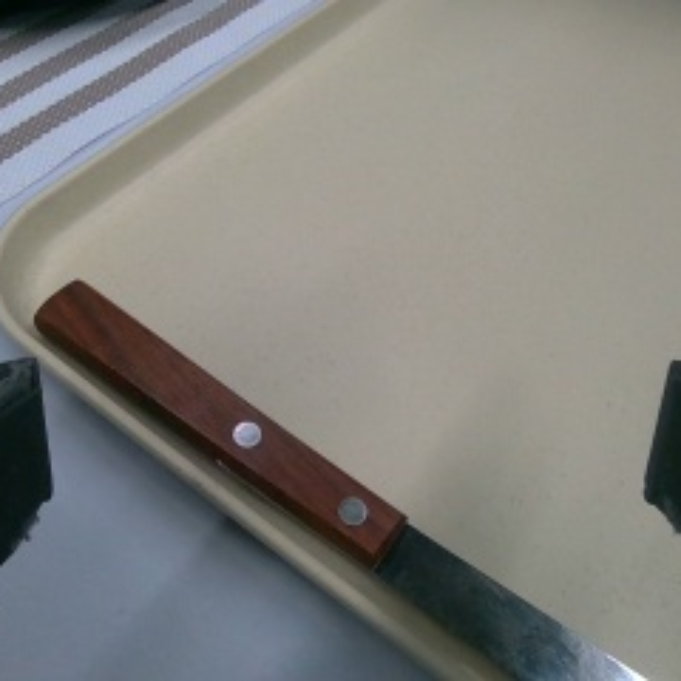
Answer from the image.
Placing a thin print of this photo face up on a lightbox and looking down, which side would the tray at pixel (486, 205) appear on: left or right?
right
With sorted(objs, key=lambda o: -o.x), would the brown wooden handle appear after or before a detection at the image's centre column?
after
